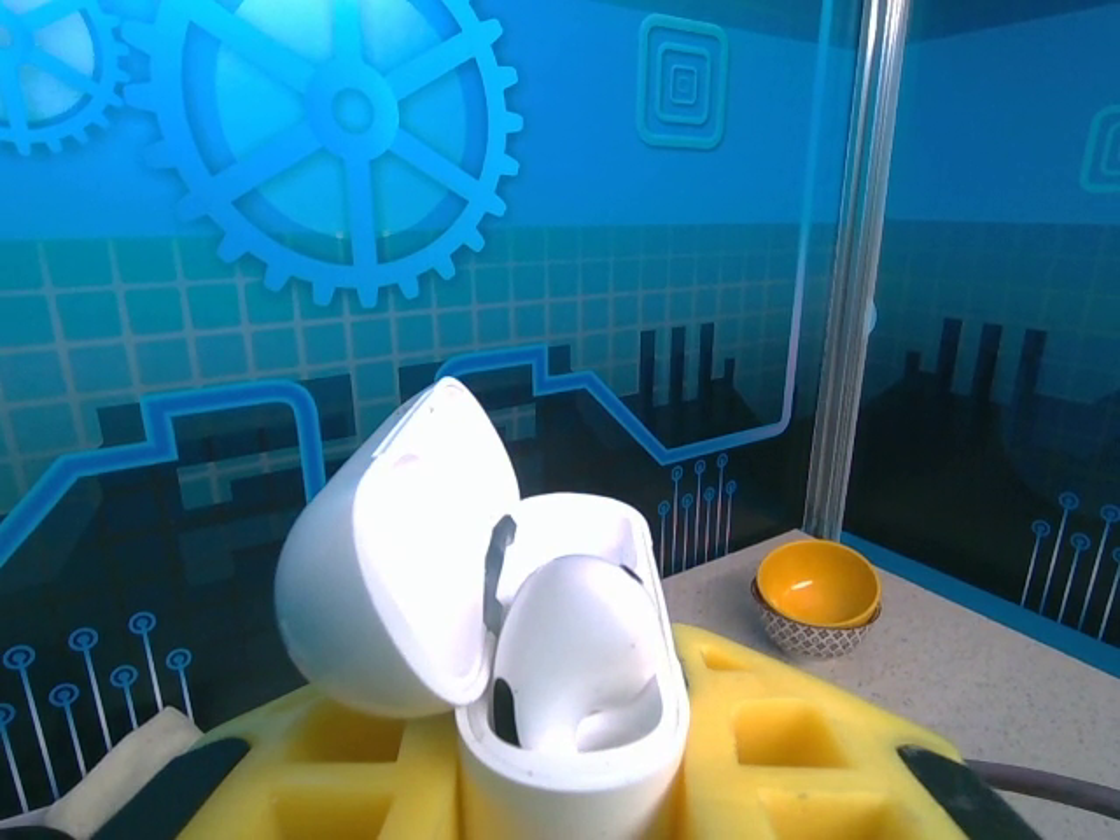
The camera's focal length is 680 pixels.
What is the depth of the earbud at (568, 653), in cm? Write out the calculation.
True size: about 1.4 cm
Edges: (496, 652), (655, 656)
Apparent size = sqrt((655 - 496)^2 + (656 - 652)^2) = 159 px
Distance = focal length * true size / apparent size = 680 * 1.4 / 159 = 6.0 cm
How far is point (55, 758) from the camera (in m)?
0.493
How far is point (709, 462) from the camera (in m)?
0.814
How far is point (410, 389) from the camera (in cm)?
58.2
